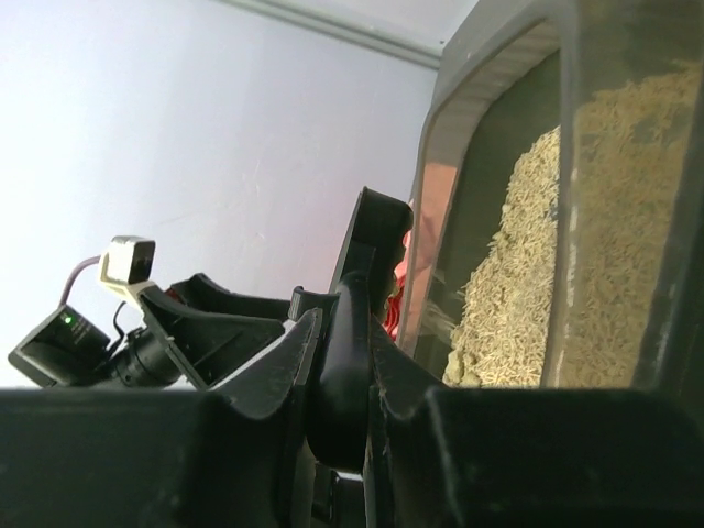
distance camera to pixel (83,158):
78 cm
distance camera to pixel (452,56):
75 cm
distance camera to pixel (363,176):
87 cm
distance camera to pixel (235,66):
83 cm
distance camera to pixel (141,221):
79 cm
